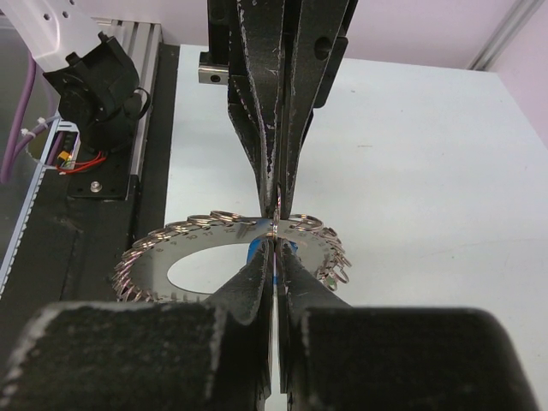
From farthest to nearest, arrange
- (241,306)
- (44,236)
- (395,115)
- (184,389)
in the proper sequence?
(395,115) > (44,236) > (241,306) > (184,389)

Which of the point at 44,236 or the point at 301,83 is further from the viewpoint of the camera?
the point at 44,236

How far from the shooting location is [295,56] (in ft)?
0.49

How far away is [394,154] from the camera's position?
1.884 ft

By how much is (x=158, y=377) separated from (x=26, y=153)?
0.54m

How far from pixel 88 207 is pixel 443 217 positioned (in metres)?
0.51

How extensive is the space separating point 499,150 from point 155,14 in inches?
27.89

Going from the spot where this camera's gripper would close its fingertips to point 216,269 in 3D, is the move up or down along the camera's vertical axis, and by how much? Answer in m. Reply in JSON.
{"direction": "down", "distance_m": 0.059}

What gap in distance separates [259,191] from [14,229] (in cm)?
38.1

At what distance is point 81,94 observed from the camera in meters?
0.37

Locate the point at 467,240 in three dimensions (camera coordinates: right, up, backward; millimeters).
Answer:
(288, -49, -504)

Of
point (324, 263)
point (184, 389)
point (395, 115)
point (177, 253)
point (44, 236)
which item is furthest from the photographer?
point (395, 115)

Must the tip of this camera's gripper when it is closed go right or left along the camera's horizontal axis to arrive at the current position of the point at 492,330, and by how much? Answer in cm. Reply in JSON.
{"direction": "right", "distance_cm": 2.3}

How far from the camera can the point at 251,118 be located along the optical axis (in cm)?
17.5

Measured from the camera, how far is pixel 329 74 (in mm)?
169

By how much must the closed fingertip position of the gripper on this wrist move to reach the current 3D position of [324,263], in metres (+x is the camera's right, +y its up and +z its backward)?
(0.031, -0.018, -0.060)

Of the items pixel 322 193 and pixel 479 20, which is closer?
pixel 322 193

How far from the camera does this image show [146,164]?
19.11 inches

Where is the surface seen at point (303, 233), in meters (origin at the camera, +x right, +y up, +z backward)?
(0.013, -0.013, -0.170)

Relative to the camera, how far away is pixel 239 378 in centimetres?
5.1

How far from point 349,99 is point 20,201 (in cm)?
54.5

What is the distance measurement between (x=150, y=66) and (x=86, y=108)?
0.25 m

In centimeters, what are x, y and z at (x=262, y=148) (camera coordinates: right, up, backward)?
(-0.7, 2.9, -16.3)

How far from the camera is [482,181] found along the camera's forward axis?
0.57 meters

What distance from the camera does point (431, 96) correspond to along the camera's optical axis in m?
0.68

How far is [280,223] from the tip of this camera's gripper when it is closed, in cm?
2.0

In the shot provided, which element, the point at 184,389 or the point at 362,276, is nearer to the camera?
the point at 184,389
